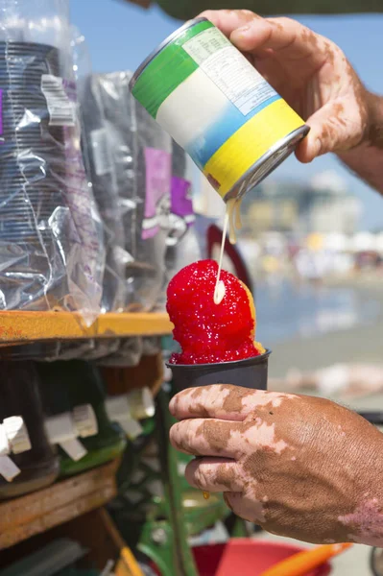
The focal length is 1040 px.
Operator: Of the black plastic cup at x=223, y=373 and the plastic bag at x=108, y=174, which one is farther from the camera?
Robot: The plastic bag.
Operator: What is the true 3D distance from the green plastic container at x=76, y=394 to pixel x=37, y=406?
Robot: 88 millimetres.
Operator: So how far away from us is pixel x=85, y=303 in this picture?
Robot: 997 millimetres.
Operator: What's the depth to the green plastic container?
Robot: 1095 millimetres.
Operator: Estimate the distance between the camera and pixel x=162, y=468.
Robot: 1313 millimetres.
Operator: What's the as-the-crow-flies distance from the black plastic cup at x=223, y=373 to the plastic bag at x=108, y=174?
Robot: 334 millimetres.
Operator: How far is it from pixel x=85, y=303 over to pixel x=162, y=468?
Robot: 387 millimetres.
